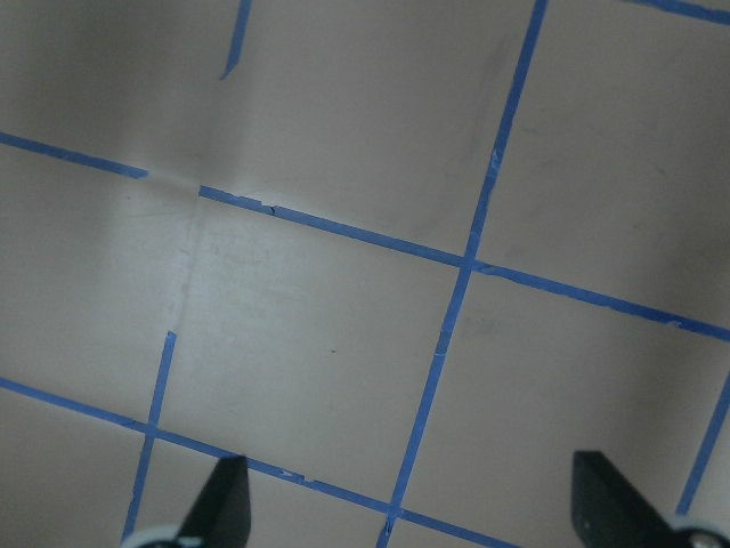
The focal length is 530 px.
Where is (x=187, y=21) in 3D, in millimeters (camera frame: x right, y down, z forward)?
(-159, -224, 470)

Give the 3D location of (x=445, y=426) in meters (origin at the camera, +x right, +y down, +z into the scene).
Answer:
(0.071, 0.138, 0.481)

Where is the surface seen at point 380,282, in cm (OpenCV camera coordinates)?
(1.2, 0.8, 47.4)

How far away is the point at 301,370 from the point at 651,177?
344 millimetres

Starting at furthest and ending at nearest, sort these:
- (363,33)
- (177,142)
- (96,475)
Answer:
(96,475) > (177,142) > (363,33)

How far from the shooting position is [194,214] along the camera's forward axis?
48.9 centimetres

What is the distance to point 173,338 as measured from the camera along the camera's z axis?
0.505 meters

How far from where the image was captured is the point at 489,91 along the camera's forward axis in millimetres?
444

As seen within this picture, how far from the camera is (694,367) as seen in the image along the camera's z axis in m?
0.447

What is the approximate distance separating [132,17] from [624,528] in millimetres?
532

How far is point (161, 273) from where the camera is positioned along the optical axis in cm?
50.0

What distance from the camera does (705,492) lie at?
45.6 centimetres

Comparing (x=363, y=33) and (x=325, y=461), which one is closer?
(x=363, y=33)

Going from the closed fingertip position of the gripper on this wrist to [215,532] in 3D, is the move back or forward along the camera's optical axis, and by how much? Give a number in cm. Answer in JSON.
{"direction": "back", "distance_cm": 4.5}

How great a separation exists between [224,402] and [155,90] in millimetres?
295

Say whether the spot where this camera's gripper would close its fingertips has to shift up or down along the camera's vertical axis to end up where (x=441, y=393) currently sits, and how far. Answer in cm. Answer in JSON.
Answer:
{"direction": "down", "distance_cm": 5.0}

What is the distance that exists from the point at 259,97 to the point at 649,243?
35.6 centimetres

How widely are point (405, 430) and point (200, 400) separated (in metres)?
0.198

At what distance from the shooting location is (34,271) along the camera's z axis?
20.34 inches

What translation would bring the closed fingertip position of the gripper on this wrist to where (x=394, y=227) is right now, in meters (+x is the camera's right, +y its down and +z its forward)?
(0.012, -0.098, 0.307)

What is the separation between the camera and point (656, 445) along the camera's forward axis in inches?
18.03

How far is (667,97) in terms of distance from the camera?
1.398 feet

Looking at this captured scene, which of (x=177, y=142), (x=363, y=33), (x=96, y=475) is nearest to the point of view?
(x=363, y=33)

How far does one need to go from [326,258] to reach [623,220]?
254 mm

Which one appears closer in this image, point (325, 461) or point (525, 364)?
point (525, 364)

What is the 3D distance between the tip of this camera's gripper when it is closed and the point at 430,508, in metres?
0.370

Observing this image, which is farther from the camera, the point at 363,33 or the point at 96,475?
the point at 96,475
